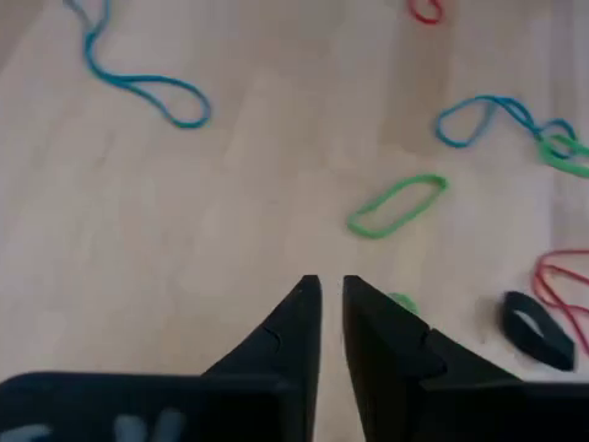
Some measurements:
Q1. From the camera, how far is point <463, 316>? (in centimetres) Say it as you would aloud.
A1. twenty-five centimetres

Q2. How far away from the viewer does point <349, 25> sit? (in centimetres) Say it as you would aloud.
A2. thirty-one centimetres

Q3. What is the depth value of point <36, 119>? (in centimetres) Say it as you would aloud.
A3. twenty-two centimetres

Q4. Give me the depth of point <65, 39>. (in centimetres) Say it as you would aloud.
A4. twenty-five centimetres

Q5. What depth does the camera see point <500, 255> at? (in centimetres) Say it as you would aloud.
A5. twenty-seven centimetres

